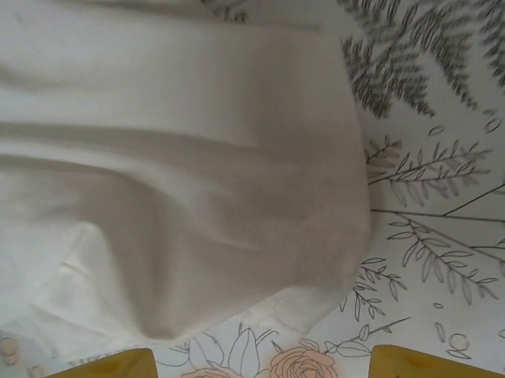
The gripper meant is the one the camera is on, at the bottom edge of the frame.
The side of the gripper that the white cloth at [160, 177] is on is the left.
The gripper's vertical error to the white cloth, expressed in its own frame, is 1.2 inches up.
